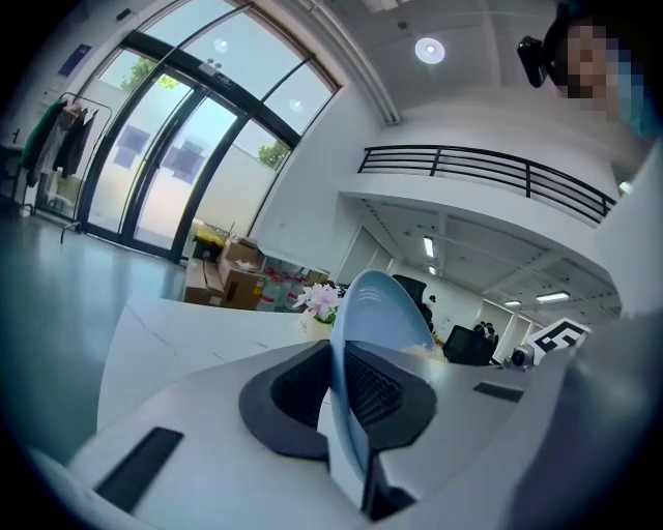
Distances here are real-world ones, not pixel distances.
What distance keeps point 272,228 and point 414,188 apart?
230.8 cm

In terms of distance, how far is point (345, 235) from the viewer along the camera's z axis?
11.933 feet

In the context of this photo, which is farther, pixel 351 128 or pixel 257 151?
pixel 351 128

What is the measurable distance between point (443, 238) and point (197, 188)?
434.6 cm

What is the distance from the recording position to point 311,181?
2559mm

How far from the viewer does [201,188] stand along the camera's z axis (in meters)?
1.67

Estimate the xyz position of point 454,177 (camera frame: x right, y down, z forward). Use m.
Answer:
(1.949, -1.389, 1.928)

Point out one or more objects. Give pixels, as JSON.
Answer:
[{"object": "plate", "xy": [381, 311]}, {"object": "table", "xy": [176, 330]}]

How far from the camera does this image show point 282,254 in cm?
266.4

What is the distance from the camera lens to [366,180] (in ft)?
8.83

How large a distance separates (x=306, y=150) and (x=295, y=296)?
2.46 m

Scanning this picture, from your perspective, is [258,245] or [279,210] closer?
[258,245]

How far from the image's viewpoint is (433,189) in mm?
1916

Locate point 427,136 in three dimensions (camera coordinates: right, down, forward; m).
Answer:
(1.928, -2.603, 2.339)

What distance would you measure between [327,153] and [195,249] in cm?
268.7

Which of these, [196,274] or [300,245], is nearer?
[196,274]

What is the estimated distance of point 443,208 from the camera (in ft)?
6.21

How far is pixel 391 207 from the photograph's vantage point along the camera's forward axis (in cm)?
322.4
